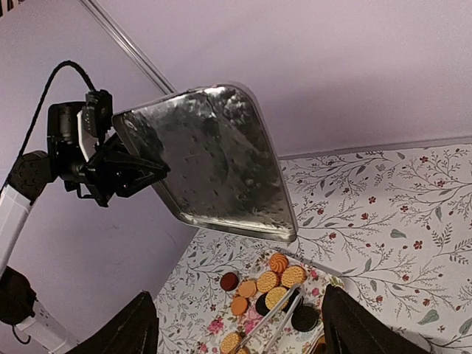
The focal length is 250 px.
If the gripper closed right now aiming at the golden cookie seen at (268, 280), on which side of the golden cookie, from the camera's view, would the gripper close, right or left? left
As seen from the camera, a string stretched from the golden cookie to the gripper would run in which direction, right or left? left
